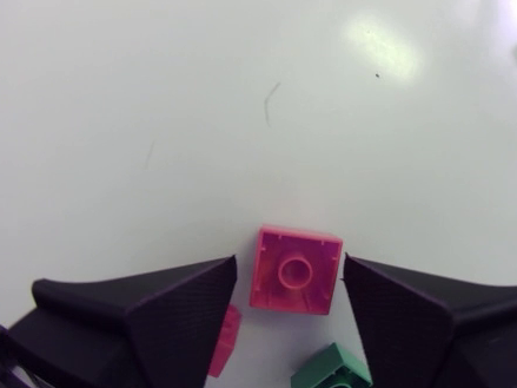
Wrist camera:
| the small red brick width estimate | 33 mm |
